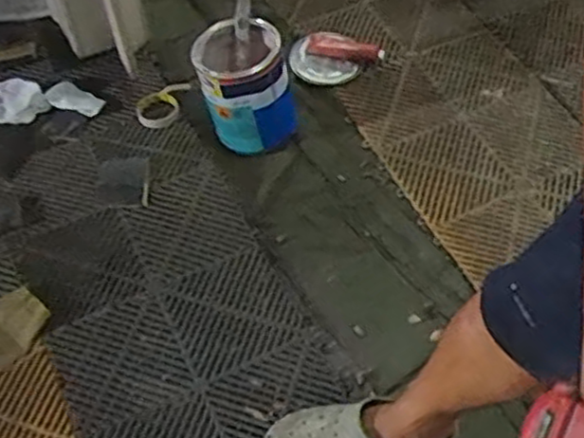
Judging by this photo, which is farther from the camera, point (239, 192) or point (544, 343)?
point (239, 192)

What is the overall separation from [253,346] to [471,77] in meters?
0.777

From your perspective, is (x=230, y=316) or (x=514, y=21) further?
(x=514, y=21)

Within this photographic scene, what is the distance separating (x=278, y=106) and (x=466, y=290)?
1.595 feet

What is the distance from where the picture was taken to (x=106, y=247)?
4.293 ft

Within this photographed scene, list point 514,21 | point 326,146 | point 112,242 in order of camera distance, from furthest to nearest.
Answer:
point 514,21, point 326,146, point 112,242

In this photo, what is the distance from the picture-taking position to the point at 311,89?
150.5 cm

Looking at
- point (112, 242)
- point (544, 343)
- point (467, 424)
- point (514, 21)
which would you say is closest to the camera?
point (544, 343)

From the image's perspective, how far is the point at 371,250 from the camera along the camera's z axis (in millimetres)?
1337

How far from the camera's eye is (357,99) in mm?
1528

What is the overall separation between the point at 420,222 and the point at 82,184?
0.639 metres

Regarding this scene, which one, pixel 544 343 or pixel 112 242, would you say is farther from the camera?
pixel 112 242

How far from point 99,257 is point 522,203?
0.786 meters

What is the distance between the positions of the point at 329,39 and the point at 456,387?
3.103 feet

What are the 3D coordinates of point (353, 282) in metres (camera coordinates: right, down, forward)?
(0.108, 0.111, 1.302)

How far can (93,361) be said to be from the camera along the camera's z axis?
1192 millimetres

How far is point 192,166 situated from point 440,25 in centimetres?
69.8

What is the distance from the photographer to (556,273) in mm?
659

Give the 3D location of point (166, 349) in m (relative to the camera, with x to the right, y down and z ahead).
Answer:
(-0.207, 0.215, 1.214)

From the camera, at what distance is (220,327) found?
4.058 ft

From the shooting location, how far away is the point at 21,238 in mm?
1311

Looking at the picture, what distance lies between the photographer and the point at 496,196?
4.615ft

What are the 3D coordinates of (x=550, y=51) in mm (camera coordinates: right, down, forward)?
(562, -364, 1607)
